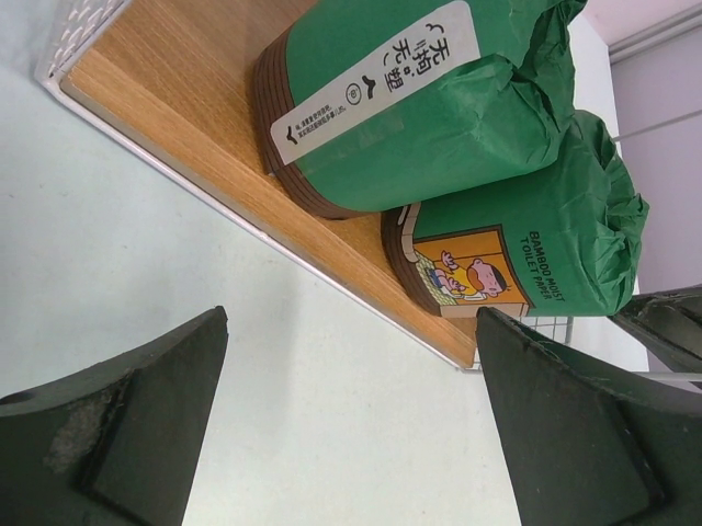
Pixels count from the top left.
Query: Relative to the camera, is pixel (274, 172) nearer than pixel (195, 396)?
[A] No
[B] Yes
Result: [A]
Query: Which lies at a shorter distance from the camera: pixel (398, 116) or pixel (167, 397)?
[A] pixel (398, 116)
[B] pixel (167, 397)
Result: [B]
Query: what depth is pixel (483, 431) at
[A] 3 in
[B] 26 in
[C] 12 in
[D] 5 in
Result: [C]
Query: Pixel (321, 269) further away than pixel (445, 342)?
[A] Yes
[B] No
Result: [B]
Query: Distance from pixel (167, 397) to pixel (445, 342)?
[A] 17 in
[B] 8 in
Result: [B]
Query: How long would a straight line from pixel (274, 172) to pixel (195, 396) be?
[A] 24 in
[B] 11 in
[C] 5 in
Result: [C]
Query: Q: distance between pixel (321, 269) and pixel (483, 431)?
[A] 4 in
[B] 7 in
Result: [B]
